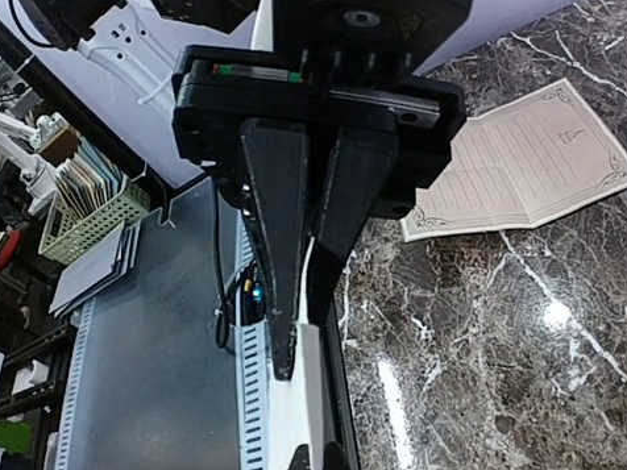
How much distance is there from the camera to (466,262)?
41.8cm

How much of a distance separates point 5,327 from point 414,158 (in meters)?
3.230

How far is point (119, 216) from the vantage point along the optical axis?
78.9 cm

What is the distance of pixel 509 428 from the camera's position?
309mm

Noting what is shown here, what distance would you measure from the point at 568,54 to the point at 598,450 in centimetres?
47.7

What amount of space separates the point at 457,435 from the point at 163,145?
0.630 metres

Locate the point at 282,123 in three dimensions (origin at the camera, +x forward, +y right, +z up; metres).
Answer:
(0.134, -0.009, 0.034)

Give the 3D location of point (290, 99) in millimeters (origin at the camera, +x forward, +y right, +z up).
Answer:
(136, -7, 42)

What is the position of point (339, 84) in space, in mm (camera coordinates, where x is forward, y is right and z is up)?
(136, 8, 47)

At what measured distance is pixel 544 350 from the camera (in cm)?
32.9

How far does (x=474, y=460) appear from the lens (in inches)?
12.14

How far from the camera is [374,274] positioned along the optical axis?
1.536 ft

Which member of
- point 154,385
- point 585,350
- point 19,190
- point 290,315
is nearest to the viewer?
point 290,315

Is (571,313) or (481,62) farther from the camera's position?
(481,62)

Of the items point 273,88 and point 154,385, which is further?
point 154,385

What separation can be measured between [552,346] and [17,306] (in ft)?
10.939

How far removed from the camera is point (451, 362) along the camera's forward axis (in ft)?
1.209

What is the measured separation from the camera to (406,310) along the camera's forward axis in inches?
16.70

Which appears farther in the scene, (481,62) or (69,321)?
(69,321)

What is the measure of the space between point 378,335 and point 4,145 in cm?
117.1

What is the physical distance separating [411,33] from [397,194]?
9.9 centimetres

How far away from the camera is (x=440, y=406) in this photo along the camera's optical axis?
351 millimetres

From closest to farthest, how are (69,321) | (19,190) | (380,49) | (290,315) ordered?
(380,49)
(290,315)
(69,321)
(19,190)
